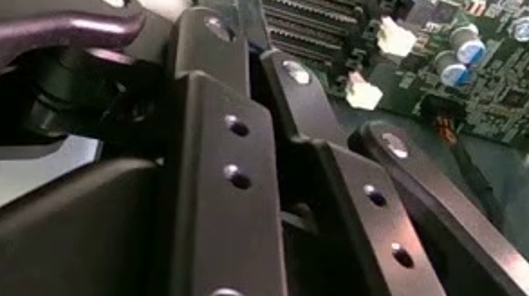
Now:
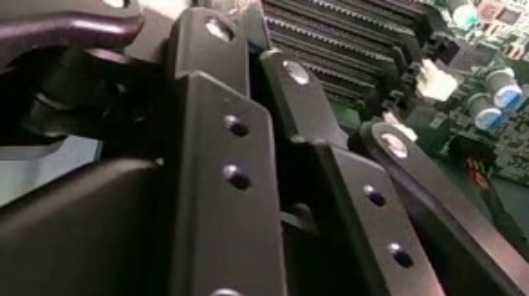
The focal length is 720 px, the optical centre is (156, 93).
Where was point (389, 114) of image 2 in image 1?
[355, 74]
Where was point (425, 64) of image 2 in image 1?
[384, 21]
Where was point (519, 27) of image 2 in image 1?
out of view
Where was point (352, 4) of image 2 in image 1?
out of view
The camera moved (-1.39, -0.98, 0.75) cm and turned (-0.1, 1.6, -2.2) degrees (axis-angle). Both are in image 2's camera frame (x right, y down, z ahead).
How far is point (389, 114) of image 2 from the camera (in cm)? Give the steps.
Same point in image 1: (355, 74)
Lens distortion: small
With the camera's turn undone = (355, 74) rotated by (0.1, -1.6, 2.2) degrees = (334, 80)
Disparity in x = 334 - 389 = -55 px
Pixels from centre = 334 - 156 = 178 px
Depth = (focal length * move right - pixels from centre * move ahead) / disparity = (720 * (-1.39) - 178 * 0.75) / (-55) = (-1000.8 - 133.5) / (-55) = -1134.3 / (-55) = 20.6 cm
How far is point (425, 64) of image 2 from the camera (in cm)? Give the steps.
Same point in image 1: (384, 21)
Lens distortion: small
With the camera's turn undone = (384, 21) rotated by (0.1, -1.6, 2.2) degrees = (365, 29)
Disparity in x = 365 - 425 = -60 px
Pixels from centre = 365 - 156 = 209 px
Depth = (focal length * move right - pixels from centre * move ahead) / disparity = (720 * (-1.39) - 209 * 0.75) / (-60) = (-1000.8 - 156.75) / (-60) = -1157.55 / (-60) = 19.3 cm
